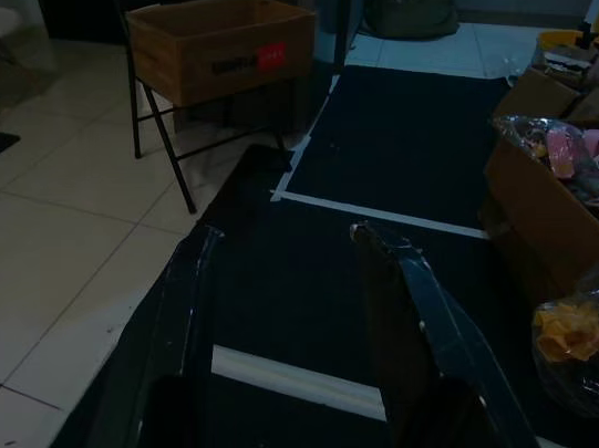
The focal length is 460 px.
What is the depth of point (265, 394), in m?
0.93
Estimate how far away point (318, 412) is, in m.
0.90
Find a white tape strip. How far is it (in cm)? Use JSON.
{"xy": [296, 382], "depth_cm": 95.0}
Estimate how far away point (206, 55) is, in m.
1.12
